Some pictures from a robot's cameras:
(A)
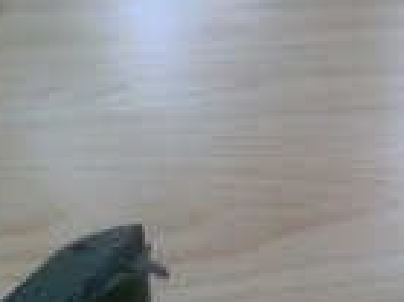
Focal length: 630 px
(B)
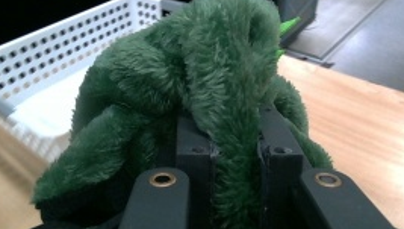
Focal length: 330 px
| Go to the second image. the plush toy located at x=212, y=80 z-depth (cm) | 8.7 |
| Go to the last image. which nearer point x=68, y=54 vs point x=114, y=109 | point x=114, y=109 |
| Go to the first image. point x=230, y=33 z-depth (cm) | 35.6 |
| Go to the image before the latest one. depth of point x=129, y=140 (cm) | 27.7 |
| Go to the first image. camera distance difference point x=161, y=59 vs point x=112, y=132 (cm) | 5.6 |
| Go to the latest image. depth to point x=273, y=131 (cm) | 8.9 |
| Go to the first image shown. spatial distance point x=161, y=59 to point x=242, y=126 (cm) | 9.0 |
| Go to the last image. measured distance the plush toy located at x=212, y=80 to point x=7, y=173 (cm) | 34.5 |
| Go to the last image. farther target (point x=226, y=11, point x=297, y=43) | point x=297, y=43 |
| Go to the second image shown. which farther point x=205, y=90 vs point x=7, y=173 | point x=7, y=173 |
